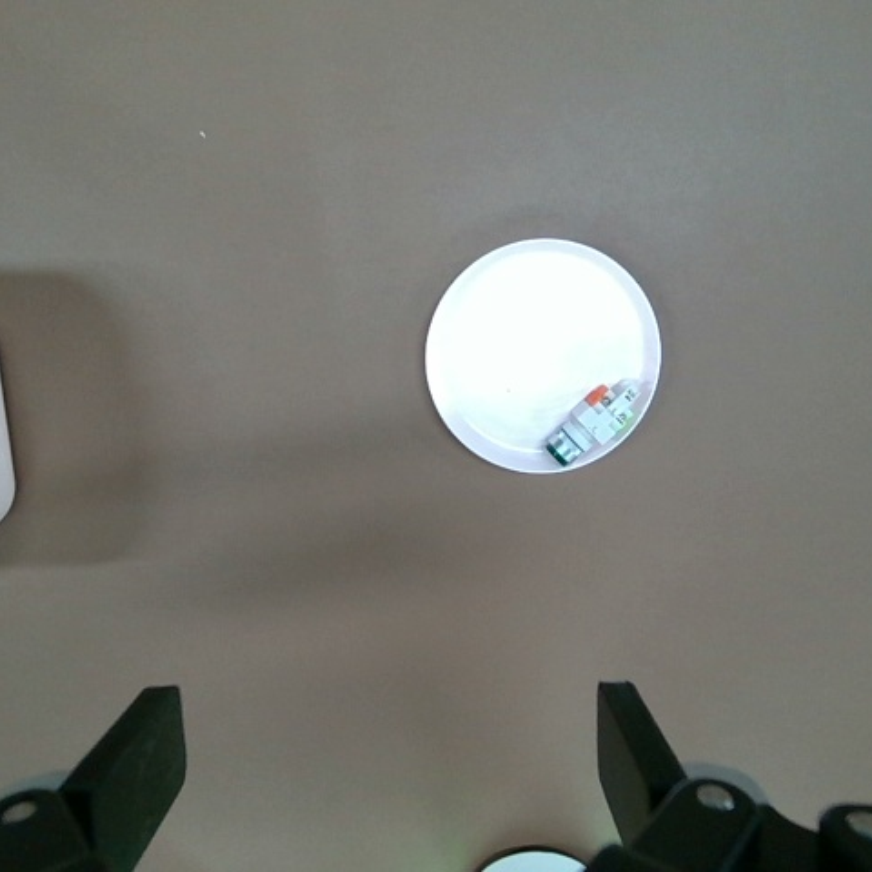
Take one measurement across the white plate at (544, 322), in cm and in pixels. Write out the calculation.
Real size ≈ 18.6 cm
Opposite edges: (426, 356), (660, 356)
Size in pixels = 660 - 426 = 234 px
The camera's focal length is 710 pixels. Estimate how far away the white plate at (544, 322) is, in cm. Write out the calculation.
Depth = focal length * real size / size in pixels = 710 * 18.6 / 234 = 56.4 cm
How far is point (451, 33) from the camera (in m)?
0.528
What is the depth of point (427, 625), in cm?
62.0
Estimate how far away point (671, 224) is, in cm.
54.7
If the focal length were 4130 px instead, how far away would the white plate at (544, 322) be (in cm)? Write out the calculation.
Depth = focal length * real size / size in pixels = 4130 * 18.6 / 234 = 328.3 cm
